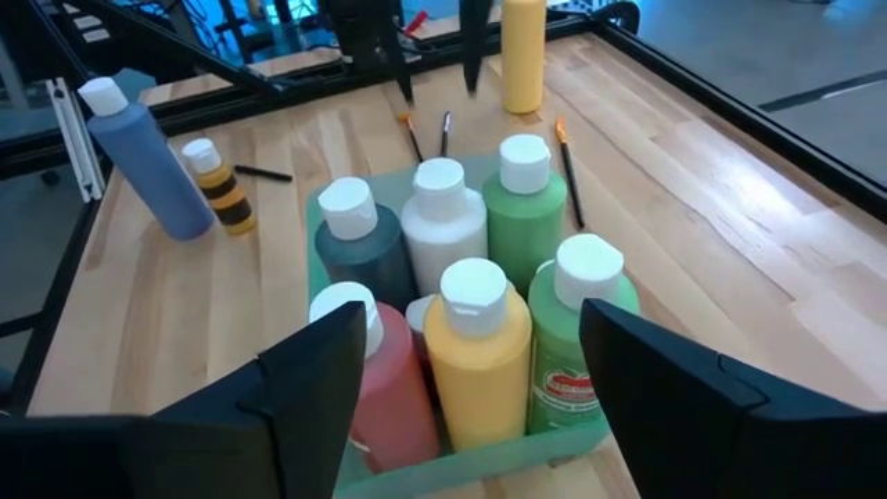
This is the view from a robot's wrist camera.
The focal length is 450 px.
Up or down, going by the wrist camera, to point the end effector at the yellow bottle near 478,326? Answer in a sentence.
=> Shift down, then it points at the yellow bottle near 478,326.
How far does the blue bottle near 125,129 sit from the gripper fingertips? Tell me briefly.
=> 40.6 cm, roughly.
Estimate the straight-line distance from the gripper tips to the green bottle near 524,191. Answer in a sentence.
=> I'd put it at 15.4 cm.
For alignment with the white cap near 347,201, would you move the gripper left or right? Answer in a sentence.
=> It's left for the white cap near 347,201.
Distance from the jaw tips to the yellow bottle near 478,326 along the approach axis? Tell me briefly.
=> Roughly 6.6 cm.
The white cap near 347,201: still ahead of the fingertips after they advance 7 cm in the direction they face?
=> Yes.
